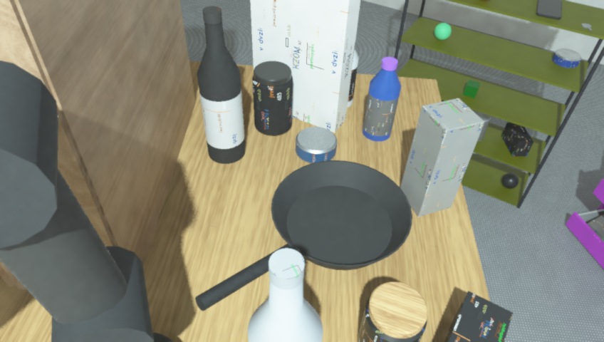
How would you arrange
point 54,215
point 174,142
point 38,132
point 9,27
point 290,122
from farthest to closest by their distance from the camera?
point 290,122, point 174,142, point 9,27, point 54,215, point 38,132

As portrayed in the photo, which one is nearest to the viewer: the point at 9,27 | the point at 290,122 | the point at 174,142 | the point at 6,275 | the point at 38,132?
the point at 38,132

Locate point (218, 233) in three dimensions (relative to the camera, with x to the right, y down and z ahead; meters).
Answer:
(-0.144, 0.107, 0.774)

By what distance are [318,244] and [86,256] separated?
0.444 metres

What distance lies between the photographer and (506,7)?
1464 mm

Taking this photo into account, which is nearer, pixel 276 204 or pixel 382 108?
pixel 276 204

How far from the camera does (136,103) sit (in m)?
0.665

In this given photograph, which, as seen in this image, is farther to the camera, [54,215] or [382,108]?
[382,108]

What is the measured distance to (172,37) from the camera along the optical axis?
837mm

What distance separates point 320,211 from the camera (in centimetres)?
81.2

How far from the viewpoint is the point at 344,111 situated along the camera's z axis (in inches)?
38.97

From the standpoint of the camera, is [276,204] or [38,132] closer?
[38,132]

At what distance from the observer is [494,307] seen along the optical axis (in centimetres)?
60.6

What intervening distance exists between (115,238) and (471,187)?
5.325ft

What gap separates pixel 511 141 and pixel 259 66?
4.168ft

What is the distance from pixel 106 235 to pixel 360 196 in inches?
17.59

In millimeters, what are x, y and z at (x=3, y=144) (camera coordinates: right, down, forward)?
(-170, -15, 255)

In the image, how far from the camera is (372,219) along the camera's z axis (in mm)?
804

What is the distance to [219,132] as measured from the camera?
84.5 cm

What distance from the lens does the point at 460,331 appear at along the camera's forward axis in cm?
57.9

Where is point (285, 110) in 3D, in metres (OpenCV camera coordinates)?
(-0.035, -0.124, 0.929)

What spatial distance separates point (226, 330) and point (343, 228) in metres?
0.262

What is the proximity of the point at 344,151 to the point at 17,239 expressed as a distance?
707 millimetres
